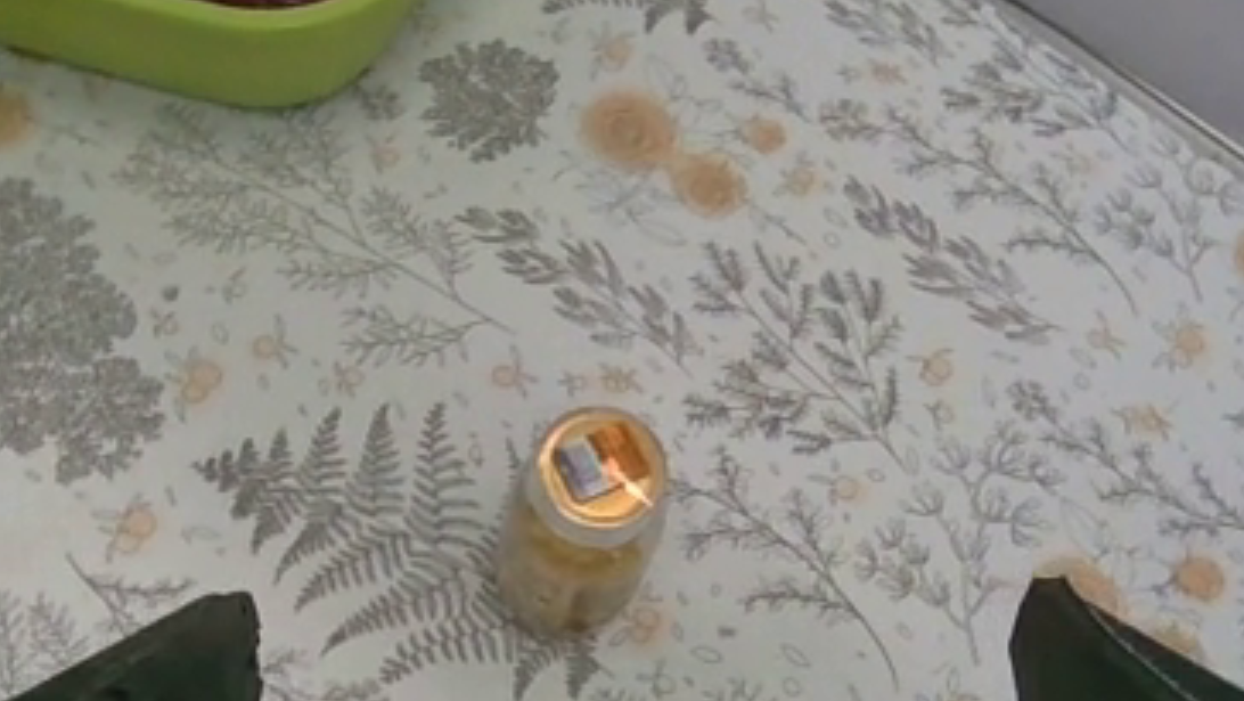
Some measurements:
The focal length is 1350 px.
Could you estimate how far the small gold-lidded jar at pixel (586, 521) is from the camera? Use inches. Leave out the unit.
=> 15.2
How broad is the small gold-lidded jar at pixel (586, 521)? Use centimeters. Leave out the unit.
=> 4.5
